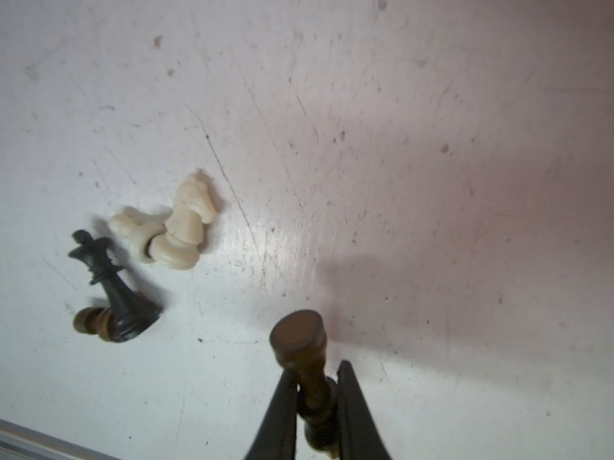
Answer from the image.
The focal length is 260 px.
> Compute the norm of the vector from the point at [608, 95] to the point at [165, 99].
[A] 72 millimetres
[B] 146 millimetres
[B]
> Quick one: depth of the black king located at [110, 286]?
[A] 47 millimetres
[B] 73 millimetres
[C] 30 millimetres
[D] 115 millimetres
[D]
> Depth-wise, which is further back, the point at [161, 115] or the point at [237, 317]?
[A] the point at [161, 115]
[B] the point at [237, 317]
[B]
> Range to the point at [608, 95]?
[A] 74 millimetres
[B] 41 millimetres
[A]
